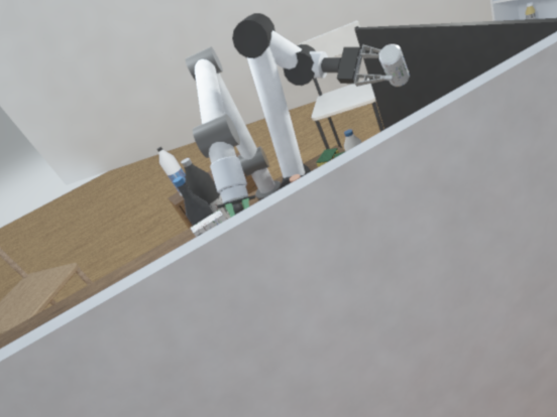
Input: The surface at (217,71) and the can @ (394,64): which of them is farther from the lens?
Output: The surface at (217,71)
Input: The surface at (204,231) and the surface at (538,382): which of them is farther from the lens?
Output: The surface at (204,231)
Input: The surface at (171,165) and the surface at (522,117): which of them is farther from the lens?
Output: The surface at (171,165)
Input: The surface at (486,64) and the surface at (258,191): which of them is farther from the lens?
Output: The surface at (258,191)
